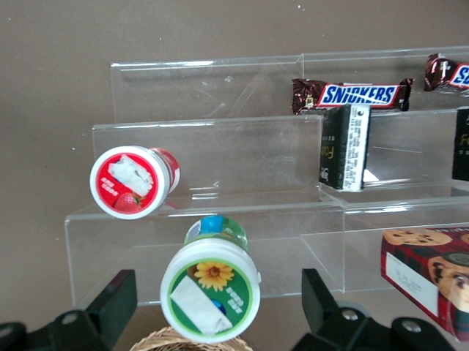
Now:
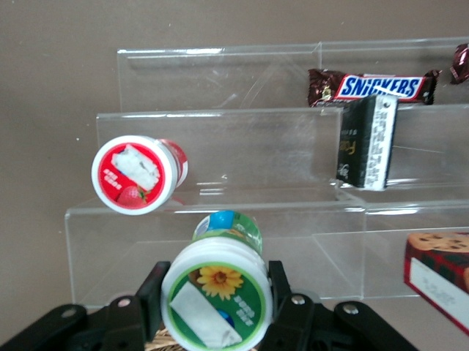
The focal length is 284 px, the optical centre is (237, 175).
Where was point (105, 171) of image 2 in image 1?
[102, 179]
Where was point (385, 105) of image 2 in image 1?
[359, 113]
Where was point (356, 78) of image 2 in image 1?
[336, 87]
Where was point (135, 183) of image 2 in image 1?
[131, 189]
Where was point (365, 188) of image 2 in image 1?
[343, 189]
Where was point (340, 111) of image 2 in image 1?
[321, 118]
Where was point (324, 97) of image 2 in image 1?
[307, 105]
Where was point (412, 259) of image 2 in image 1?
[387, 253]
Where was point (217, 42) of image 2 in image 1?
[205, 55]
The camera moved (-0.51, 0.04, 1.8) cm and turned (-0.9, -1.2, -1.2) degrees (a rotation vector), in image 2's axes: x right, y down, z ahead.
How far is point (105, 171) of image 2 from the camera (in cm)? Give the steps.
Same point in image 1: (102, 179)
Lens distortion: small
With the camera's turn undone = (102, 179) rotated by (0.9, 1.2, 1.2) degrees = (109, 172)
Shift in x = 109 - 105 = 4 px, too small to triangulate
Depth by eye: about 18.7 cm
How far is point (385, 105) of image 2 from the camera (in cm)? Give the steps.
Same point in image 1: (359, 113)
Lens distortion: small
With the camera's turn undone = (359, 113) rotated by (0.9, 1.2, 1.2) degrees = (368, 110)
Shift in x = 368 - 385 = -17 px
Pixels from centre = 368 - 237 = 131 px
Depth = (focal length * move right - pixels from centre * move ahead) / shift = (284 * (-0.51) - 131 * 1.8) / (-17) = (-144.84 - 235.8) / (-17) = -380.64 / (-17) = 22.4 cm
